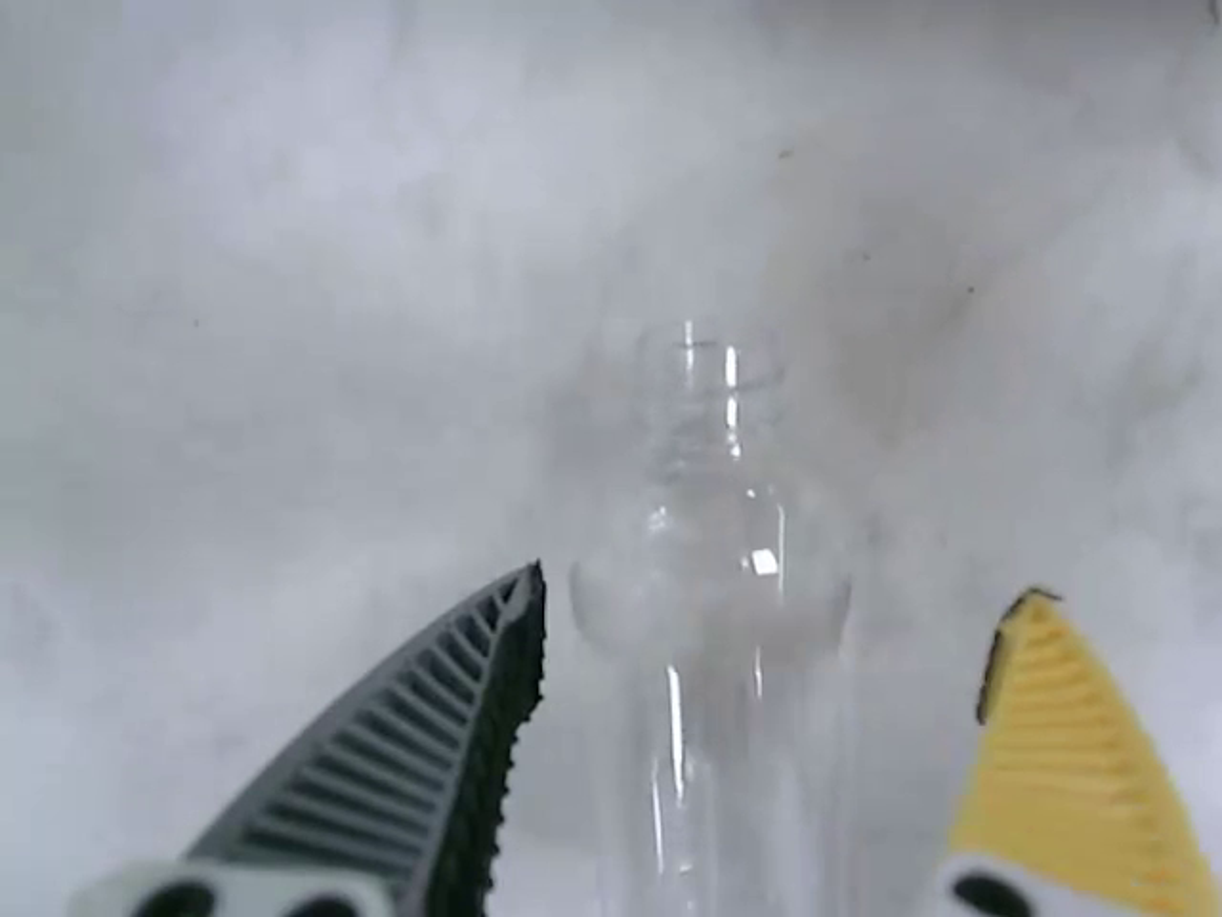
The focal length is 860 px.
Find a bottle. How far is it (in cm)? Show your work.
Location: (711, 591)
Edge pixels: (577, 618), (844, 618)
Span in the image = 844 − 577 = 267 px
True span ≈ 4.6 cm
Depth = focal length × true span ÷ span in the image = 860 × 4.6 ÷ 267 = 14.8 cm
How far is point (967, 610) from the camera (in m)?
0.151
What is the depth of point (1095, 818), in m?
0.083
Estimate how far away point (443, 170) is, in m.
0.127
